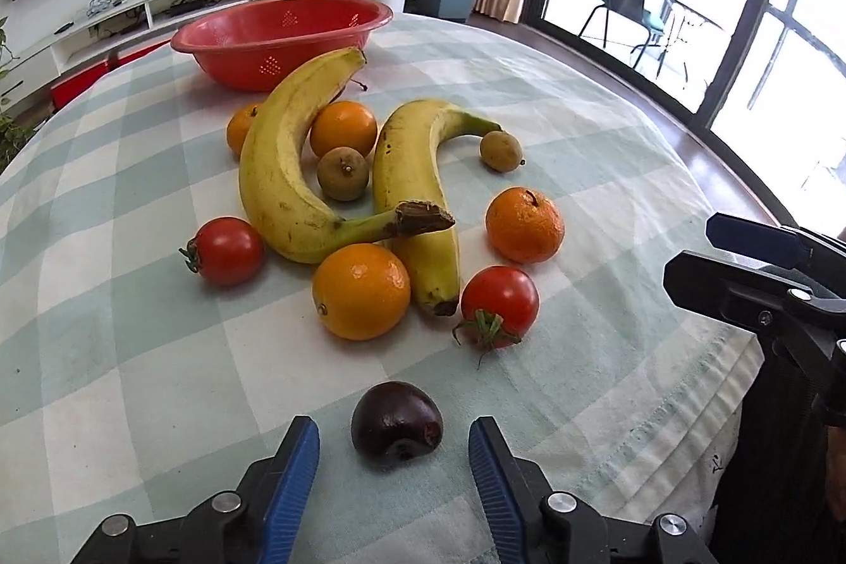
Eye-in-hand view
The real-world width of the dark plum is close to 3.4 cm.
